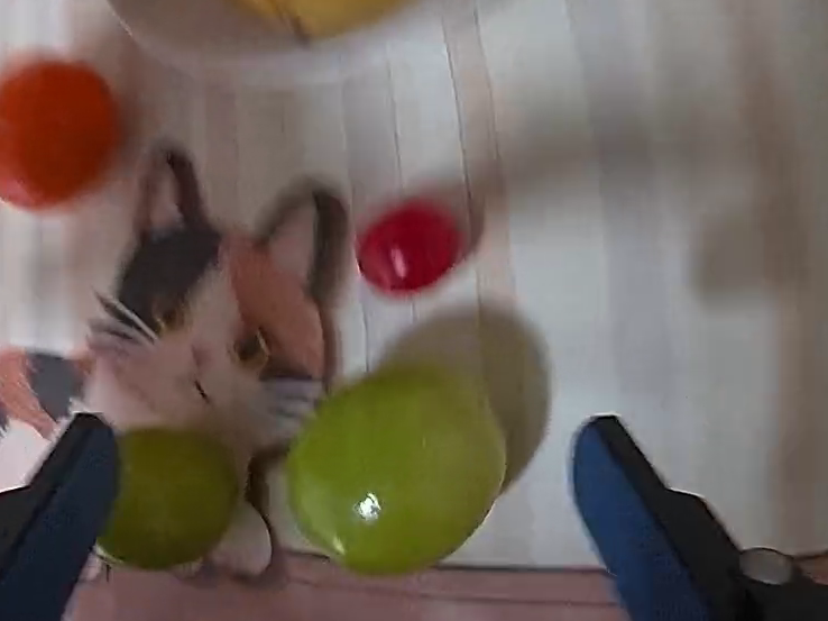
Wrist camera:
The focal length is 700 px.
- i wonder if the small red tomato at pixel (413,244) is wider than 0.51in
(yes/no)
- Yes
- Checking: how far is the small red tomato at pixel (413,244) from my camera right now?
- 7.5in
